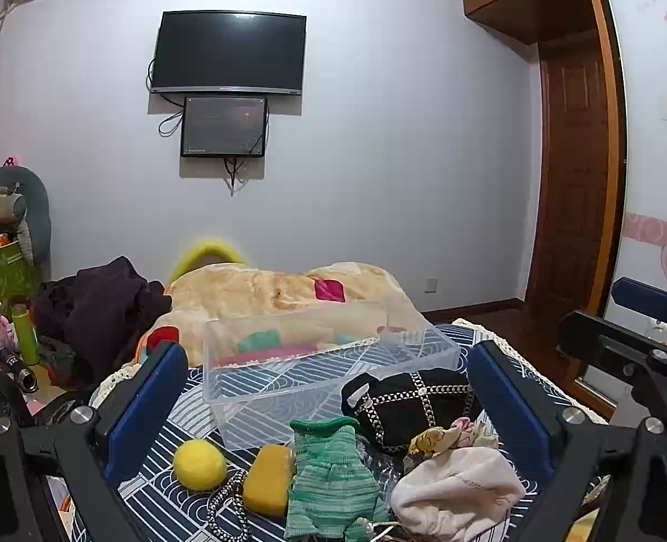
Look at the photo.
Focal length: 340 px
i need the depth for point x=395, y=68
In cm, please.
~160.8 cm.
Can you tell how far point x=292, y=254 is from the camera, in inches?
~68.0 in.
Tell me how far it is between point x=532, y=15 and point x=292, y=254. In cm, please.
~213.0 cm.
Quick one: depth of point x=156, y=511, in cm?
~20.5 cm.
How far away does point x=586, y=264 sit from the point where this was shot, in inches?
~66.8 in.
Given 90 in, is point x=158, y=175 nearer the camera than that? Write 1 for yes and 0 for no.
1
